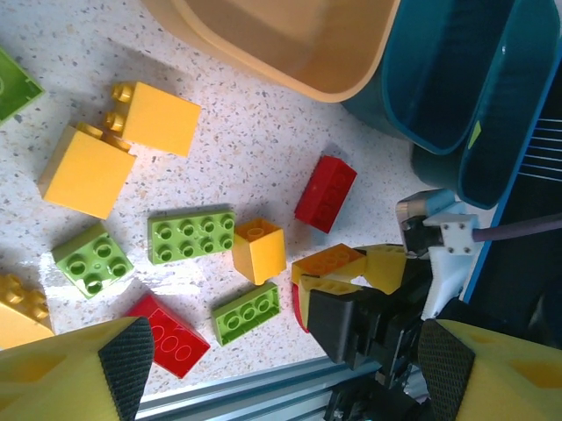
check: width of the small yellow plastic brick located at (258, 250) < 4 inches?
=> Yes.
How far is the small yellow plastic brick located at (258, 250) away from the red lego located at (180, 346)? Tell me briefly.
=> It comes to 3.6 inches.
